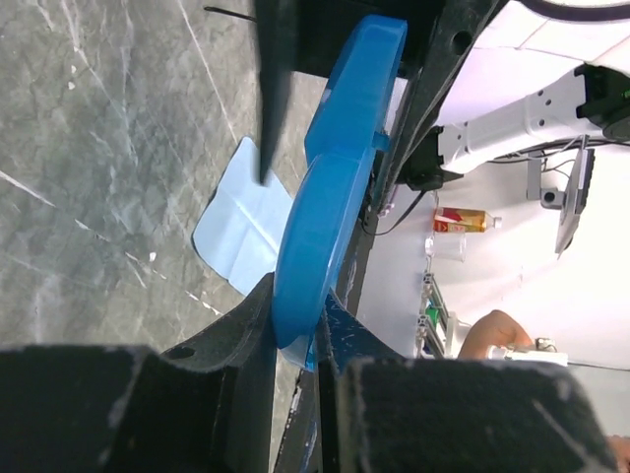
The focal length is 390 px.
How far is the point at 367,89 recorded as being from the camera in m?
0.121

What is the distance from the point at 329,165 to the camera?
113 mm

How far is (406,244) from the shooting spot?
87.2 cm

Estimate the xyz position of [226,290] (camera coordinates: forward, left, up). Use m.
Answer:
(0.355, 0.080, -0.047)

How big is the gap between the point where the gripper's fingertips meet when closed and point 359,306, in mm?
488

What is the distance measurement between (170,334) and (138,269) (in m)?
0.060

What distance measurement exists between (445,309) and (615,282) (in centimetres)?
68.2

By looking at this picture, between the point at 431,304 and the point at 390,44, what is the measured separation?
103.8cm

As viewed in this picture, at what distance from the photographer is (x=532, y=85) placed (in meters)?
0.776

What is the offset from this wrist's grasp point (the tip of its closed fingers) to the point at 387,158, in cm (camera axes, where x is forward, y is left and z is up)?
(2.4, -3.9, 5.4)

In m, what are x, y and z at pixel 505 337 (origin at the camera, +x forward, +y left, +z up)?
(1.046, -0.524, -0.269)

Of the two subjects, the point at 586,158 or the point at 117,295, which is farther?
the point at 586,158

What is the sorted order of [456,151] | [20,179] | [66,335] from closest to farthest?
1. [20,179]
2. [66,335]
3. [456,151]

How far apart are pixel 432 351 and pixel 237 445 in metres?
1.105

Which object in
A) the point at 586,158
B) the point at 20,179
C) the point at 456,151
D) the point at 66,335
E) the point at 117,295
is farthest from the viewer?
the point at 586,158

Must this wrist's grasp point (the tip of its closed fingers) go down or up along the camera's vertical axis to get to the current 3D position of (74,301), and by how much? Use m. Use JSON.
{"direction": "down", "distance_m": 0.020}

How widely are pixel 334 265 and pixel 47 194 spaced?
0.201 metres

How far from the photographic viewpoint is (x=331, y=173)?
4.40 inches

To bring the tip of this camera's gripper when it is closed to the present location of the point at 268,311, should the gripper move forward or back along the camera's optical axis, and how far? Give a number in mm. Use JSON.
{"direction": "back", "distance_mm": 43}

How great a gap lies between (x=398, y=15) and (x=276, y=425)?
0.402 metres

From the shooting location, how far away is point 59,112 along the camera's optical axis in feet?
0.746

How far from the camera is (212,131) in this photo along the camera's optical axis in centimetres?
33.9

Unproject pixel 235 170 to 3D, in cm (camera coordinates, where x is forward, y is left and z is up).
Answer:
(36.5, 7.4, 6.4)

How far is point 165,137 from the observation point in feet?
0.972

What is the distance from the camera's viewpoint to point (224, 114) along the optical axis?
35.4cm

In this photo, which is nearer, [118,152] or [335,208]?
[335,208]

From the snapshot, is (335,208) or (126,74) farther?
(126,74)
